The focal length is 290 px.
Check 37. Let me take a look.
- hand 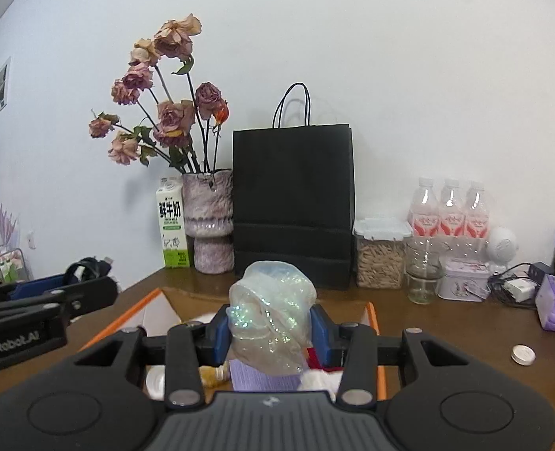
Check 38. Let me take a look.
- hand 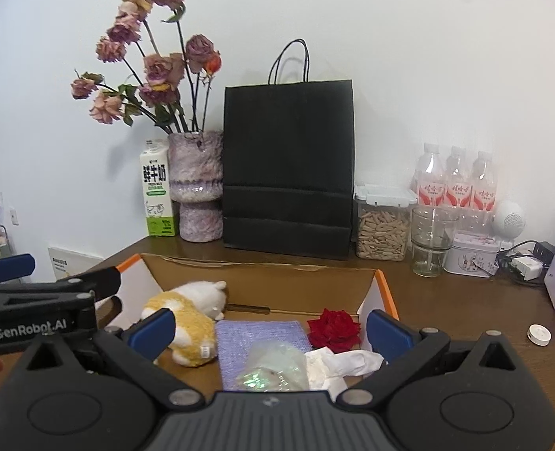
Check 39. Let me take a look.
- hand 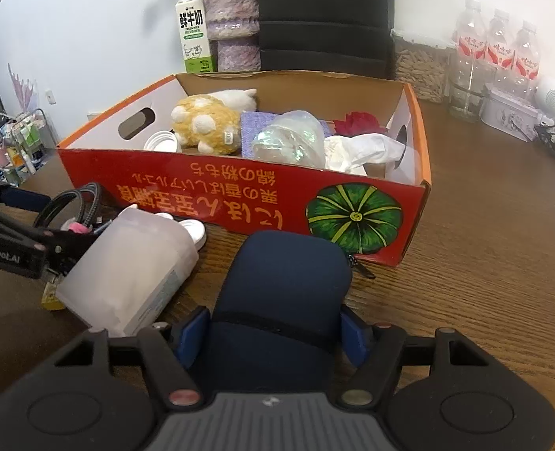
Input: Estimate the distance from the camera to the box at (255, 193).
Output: 18.6 centimeters
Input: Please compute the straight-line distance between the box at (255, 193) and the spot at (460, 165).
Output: 26.1 centimeters
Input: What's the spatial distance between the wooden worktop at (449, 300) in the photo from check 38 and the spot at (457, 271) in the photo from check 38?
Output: 10.8 centimeters
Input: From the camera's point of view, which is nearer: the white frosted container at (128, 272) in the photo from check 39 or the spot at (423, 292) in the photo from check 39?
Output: the white frosted container at (128, 272) in the photo from check 39
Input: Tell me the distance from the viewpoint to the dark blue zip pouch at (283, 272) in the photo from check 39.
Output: 14.0 centimeters
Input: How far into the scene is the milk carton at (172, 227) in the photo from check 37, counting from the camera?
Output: 71.3 centimeters
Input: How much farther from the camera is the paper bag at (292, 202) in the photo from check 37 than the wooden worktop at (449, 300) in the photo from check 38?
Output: 20.1 centimeters
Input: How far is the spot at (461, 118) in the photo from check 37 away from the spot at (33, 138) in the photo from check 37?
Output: 169.0 centimeters
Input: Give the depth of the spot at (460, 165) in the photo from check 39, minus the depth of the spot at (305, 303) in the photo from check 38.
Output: -7.0 centimeters
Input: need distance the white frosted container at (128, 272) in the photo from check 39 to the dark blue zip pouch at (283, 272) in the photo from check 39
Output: 9.1 centimeters
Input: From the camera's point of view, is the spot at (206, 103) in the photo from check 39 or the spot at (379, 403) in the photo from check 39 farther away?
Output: the spot at (206, 103) in the photo from check 39
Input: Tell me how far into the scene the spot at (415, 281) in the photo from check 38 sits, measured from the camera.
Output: 44.8 centimeters
